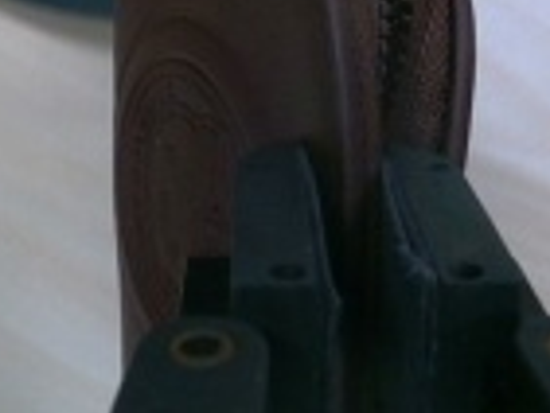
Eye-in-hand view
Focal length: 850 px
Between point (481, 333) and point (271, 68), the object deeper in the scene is point (271, 68).
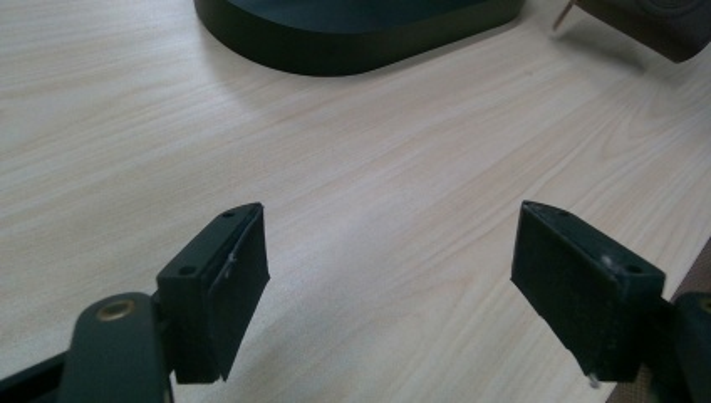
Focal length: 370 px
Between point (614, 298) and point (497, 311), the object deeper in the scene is point (497, 311).
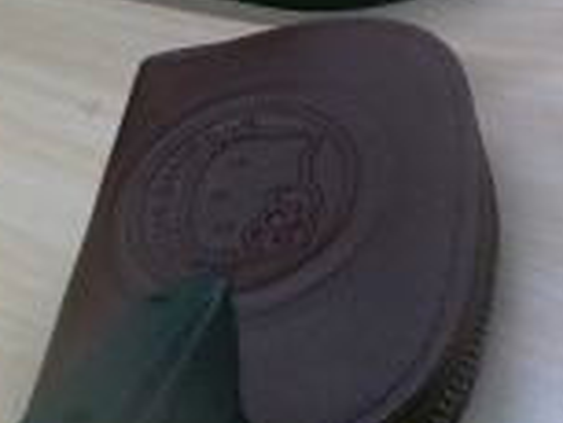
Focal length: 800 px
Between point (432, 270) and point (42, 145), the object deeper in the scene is point (42, 145).
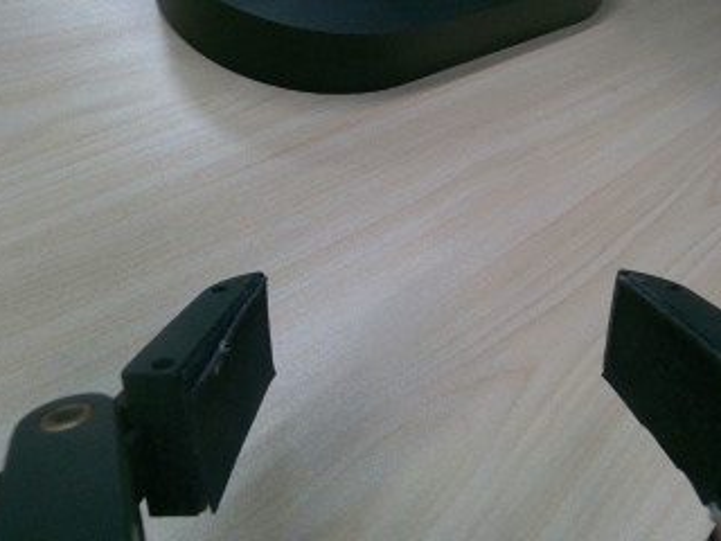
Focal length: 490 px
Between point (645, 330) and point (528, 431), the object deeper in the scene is point (528, 431).
